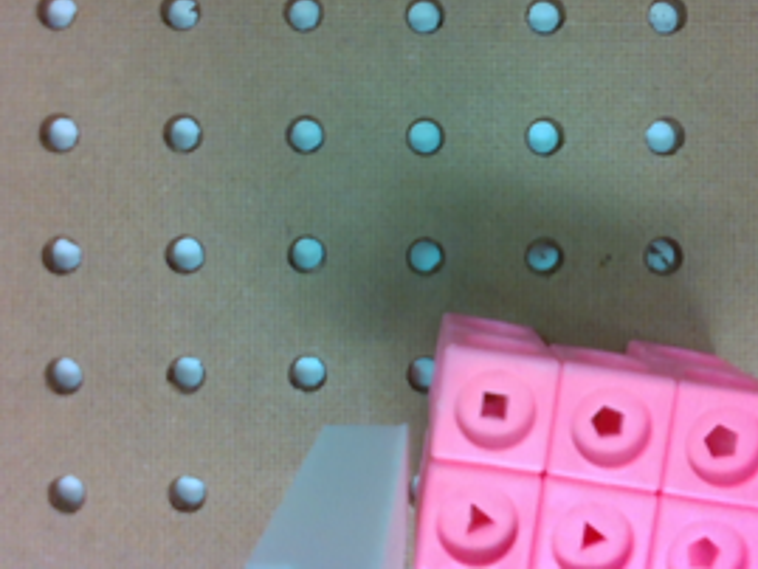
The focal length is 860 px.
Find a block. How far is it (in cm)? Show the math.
Pixel: (593, 525)
Endpoints: (540, 522), (649, 538)
Apparent span = √((649 − 540)² + (538 − 522)²) = 110 px
Real span ≈ 1.9 cm
Distance from the camera = focal length × real span / apparent span = 860 × 1.9 / 110 = 14.9 cm
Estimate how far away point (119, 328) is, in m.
0.182
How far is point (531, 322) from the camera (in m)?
0.184
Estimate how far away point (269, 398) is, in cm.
18.4
